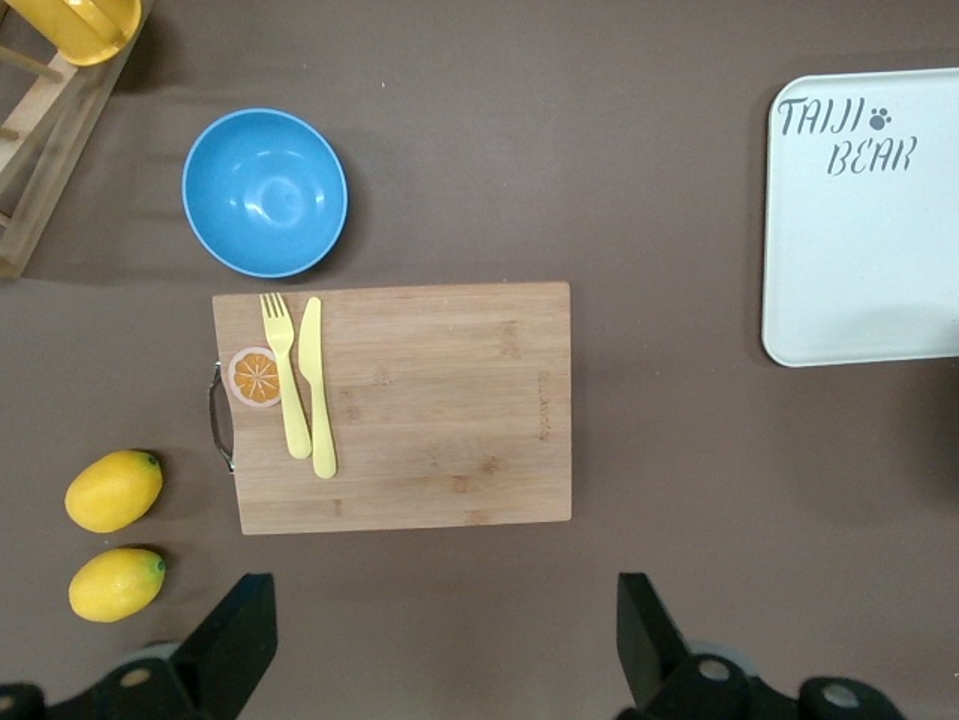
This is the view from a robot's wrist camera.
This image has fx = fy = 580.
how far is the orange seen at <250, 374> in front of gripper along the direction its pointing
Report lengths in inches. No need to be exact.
15 inches

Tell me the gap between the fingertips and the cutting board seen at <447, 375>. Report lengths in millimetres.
390 millimetres

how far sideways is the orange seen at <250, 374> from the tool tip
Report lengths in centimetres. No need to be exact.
left: 21 centimetres

